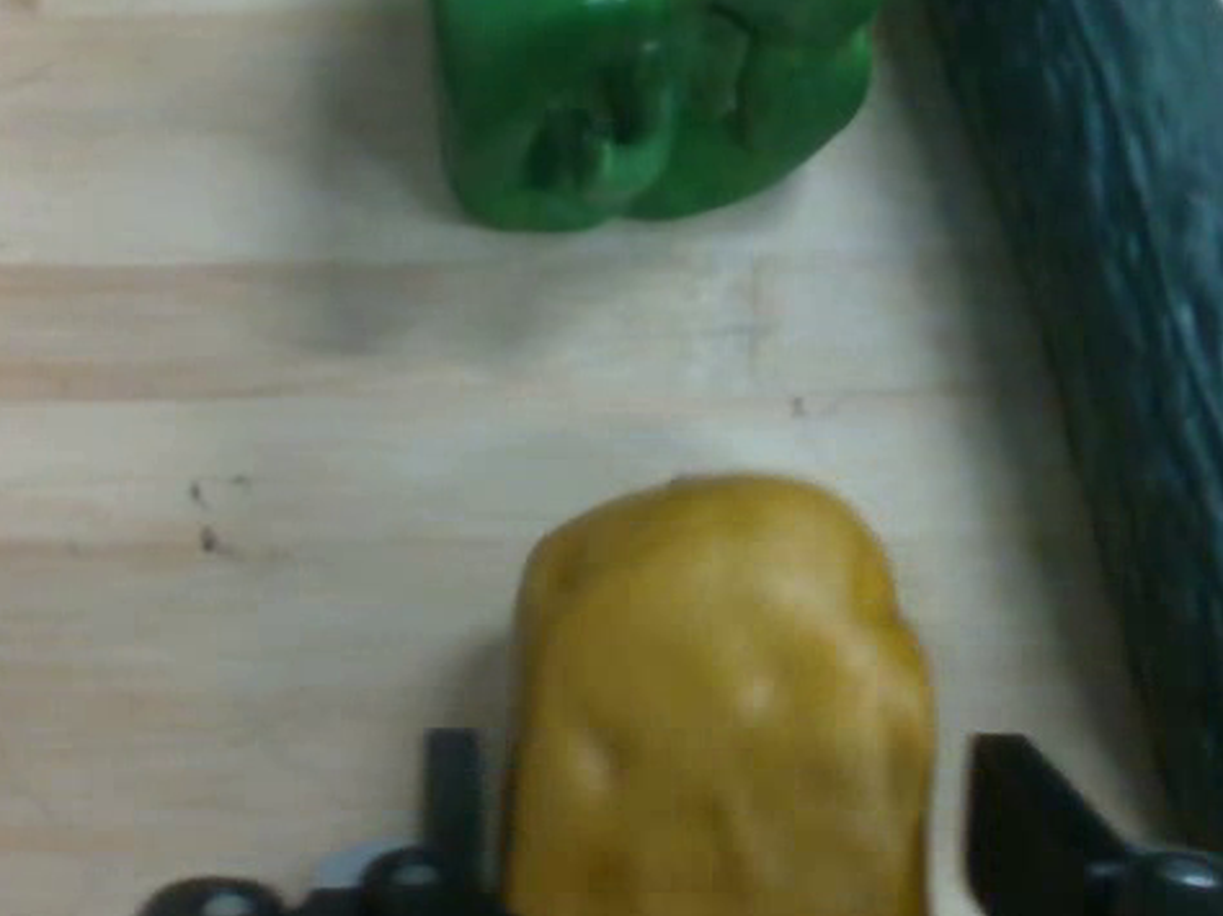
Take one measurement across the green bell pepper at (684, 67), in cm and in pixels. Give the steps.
True span ≈ 6.0 cm
Edges: (437, 67), (870, 67)
Span in pixels = 870 − 437 = 433 px
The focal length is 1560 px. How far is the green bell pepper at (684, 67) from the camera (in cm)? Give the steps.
Depth = focal length × true span / span in pixels = 1560 × 6.0 / 433 = 21.6 cm
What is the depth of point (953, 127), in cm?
24.9
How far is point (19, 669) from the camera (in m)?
0.239
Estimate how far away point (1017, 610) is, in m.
0.229
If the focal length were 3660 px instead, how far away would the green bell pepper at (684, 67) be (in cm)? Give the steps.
Depth = focal length × true span / span in pixels = 3660 × 6.0 / 433 = 50.7 cm
